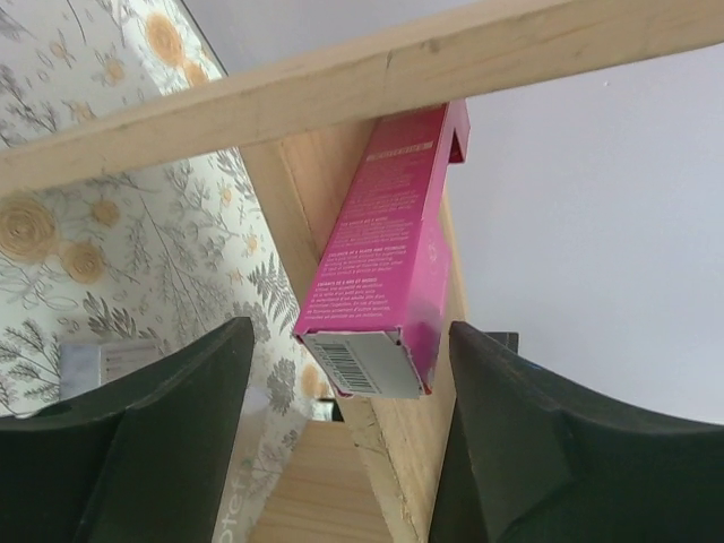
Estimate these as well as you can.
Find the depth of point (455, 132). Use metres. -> 0.193 m
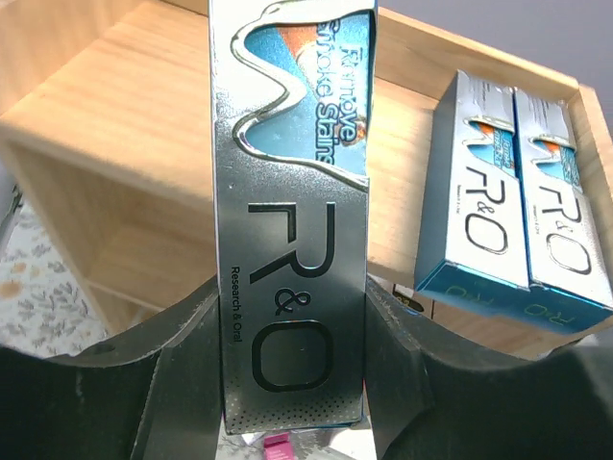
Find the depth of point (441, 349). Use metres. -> 0.074 m
